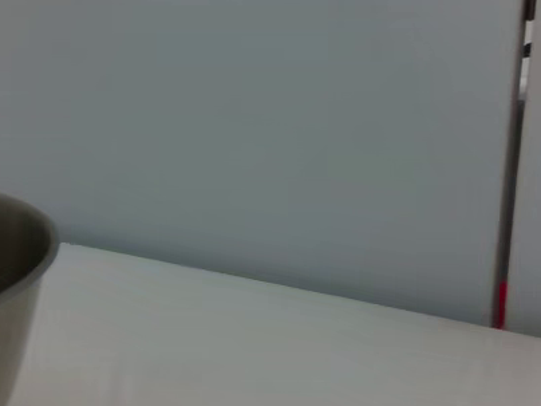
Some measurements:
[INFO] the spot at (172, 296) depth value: 49.9 cm.
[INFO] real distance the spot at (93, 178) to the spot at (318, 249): 17.7 cm.
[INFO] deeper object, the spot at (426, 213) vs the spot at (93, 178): The spot at (93, 178).
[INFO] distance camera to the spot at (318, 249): 53.1 cm.
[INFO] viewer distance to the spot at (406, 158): 49.2 cm.
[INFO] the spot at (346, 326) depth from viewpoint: 47.1 cm.
